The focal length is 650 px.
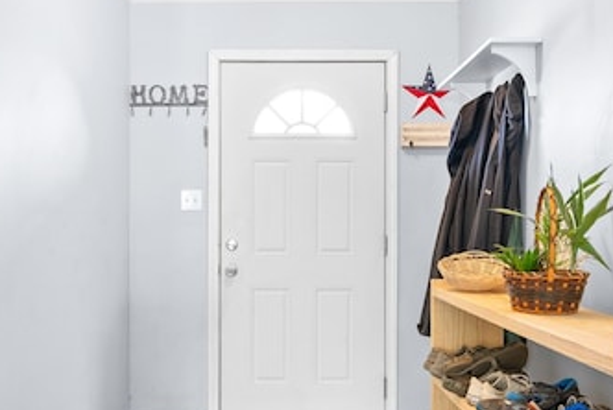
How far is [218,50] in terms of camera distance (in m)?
3.43

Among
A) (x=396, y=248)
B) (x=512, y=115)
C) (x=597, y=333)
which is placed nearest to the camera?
(x=597, y=333)

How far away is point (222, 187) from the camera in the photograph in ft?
11.2

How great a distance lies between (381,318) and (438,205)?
26.3 inches

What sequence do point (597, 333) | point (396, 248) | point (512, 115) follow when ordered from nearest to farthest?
point (597, 333) → point (512, 115) → point (396, 248)

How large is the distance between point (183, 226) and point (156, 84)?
767 millimetres

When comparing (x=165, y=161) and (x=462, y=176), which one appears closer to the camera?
(x=462, y=176)

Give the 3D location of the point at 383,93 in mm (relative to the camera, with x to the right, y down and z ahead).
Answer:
(404, -588, 3447)

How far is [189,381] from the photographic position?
338 cm

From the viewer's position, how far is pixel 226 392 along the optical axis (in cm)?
340

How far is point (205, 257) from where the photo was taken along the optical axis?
340cm

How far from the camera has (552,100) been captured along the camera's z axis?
2214 millimetres

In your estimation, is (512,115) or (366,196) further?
(366,196)

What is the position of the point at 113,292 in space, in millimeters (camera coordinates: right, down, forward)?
(-931, 424, 3099)

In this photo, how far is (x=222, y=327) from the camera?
11.2ft

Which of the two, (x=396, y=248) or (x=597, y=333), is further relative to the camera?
(x=396, y=248)

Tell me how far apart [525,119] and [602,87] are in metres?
0.56

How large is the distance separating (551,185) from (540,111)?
0.75m

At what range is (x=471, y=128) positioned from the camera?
9.11 ft

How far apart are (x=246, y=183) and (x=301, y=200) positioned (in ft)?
1.00

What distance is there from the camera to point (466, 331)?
2353 millimetres

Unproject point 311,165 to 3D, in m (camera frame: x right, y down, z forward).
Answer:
(0.02, -0.21, 3.42)

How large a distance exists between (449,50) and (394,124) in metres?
0.49
